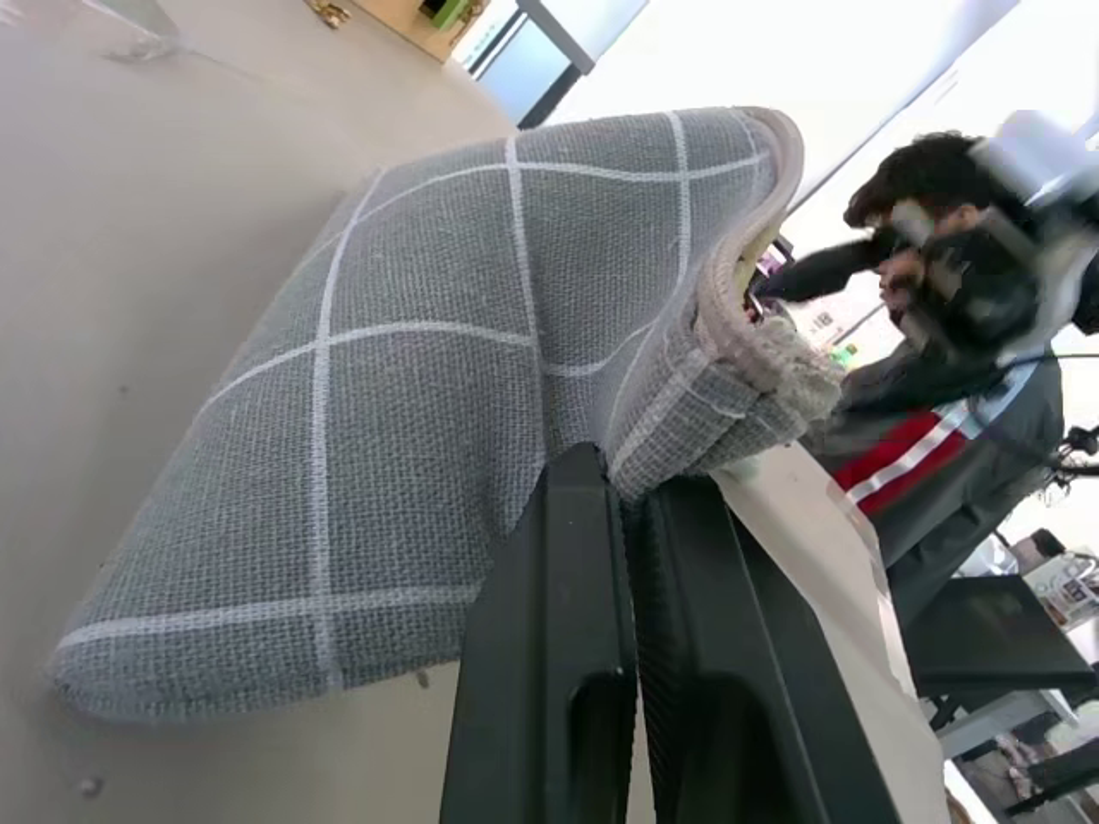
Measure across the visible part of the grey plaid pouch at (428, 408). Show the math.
Real size ≈ 13.2 cm
Edge pixels: (53, 651), (802, 167)
Size in pixels = √((802 − 53)² + (651 − 167)²) = 892 px
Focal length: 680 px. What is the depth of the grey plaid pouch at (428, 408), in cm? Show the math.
Distance from the camera = focal length × real size ÷ size in pixels = 680 × 13.2 ÷ 892 = 10.1 cm
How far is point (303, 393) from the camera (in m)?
0.10
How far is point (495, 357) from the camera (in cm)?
10.7
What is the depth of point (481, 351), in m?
0.10
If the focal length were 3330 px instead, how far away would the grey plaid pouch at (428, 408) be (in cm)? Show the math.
Distance from the camera = focal length × real size ÷ size in pixels = 3330 × 13.2 ÷ 892 = 49.3 cm
